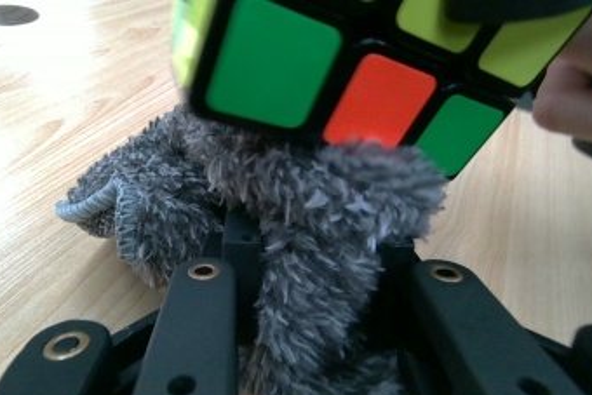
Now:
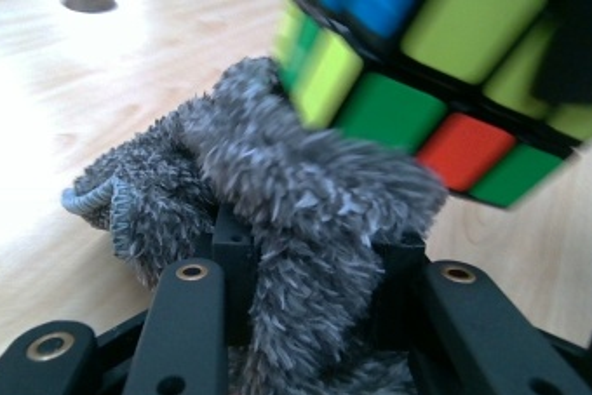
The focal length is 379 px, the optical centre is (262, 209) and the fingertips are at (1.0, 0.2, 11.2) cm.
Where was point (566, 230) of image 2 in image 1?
[511, 210]
